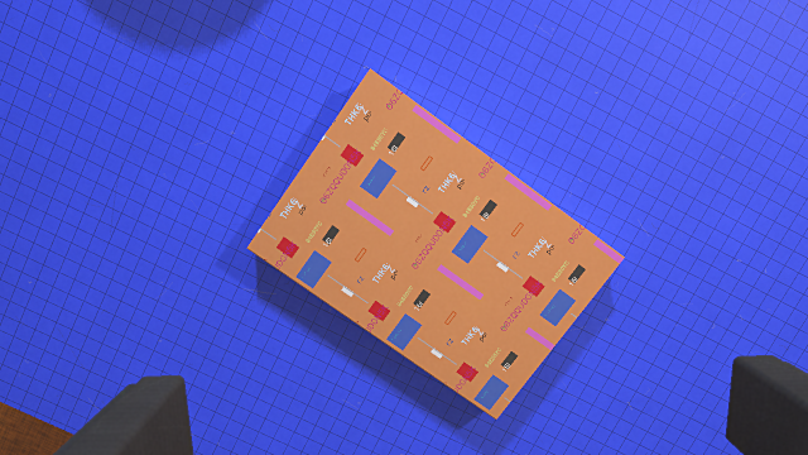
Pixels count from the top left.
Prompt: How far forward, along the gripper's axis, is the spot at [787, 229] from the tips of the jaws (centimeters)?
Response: 27.4 cm

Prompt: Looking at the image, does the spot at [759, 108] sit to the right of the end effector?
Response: yes

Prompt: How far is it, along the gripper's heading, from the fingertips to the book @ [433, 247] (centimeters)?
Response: 25.4 cm

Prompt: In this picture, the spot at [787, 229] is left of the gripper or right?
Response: right

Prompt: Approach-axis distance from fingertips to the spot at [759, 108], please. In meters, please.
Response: 0.278 m

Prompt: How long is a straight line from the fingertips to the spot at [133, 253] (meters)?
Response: 0.349 m

